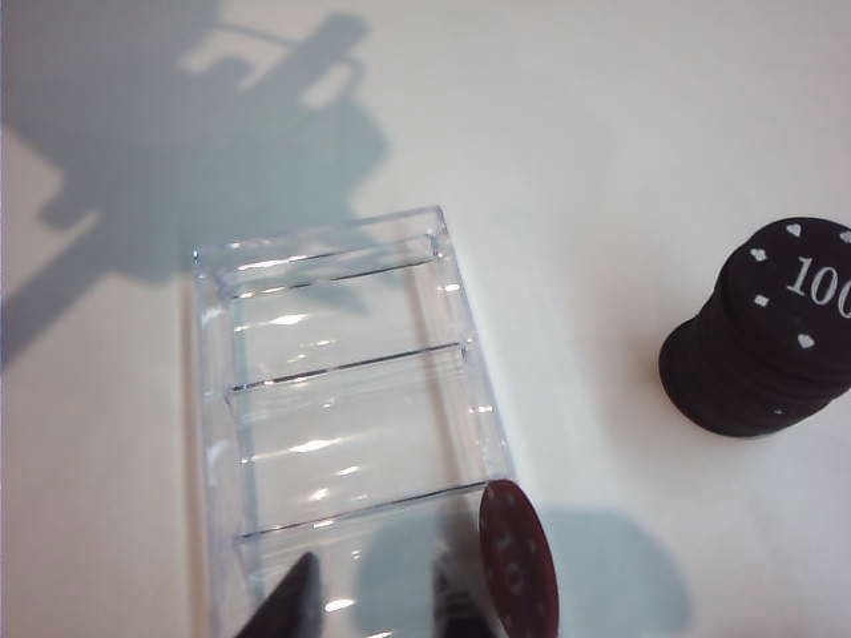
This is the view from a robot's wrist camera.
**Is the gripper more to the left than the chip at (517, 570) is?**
yep

